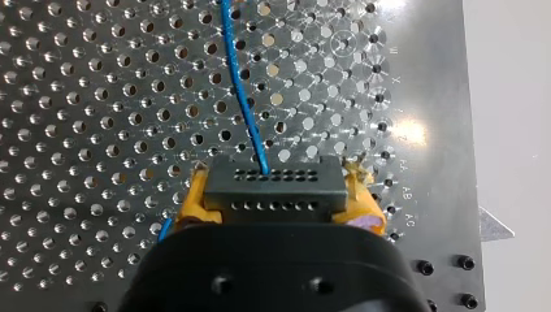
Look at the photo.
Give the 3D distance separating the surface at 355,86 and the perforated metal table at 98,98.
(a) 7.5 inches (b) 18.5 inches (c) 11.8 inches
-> a
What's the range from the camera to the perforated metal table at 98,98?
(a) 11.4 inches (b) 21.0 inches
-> a
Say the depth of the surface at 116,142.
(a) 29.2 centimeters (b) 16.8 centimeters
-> a
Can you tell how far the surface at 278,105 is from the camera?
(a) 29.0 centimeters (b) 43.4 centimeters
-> a
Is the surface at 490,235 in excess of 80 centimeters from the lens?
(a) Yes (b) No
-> b
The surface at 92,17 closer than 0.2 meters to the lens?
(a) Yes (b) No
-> b
